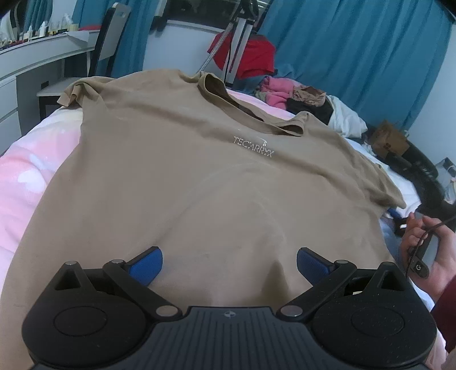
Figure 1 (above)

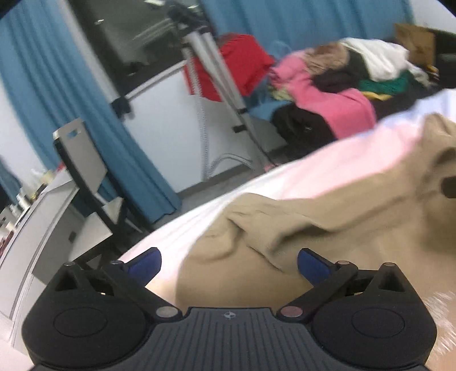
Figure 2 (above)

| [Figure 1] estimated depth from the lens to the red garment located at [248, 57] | 38.6 inches. |
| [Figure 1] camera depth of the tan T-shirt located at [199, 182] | 8.7 inches. |
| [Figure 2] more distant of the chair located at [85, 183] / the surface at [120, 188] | The surface at [120, 188]. |
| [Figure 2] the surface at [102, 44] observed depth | 36.5 inches. |
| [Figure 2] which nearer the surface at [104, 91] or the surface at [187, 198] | The surface at [104, 91]. |
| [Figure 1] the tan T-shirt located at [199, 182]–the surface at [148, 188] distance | 2.1 inches. |
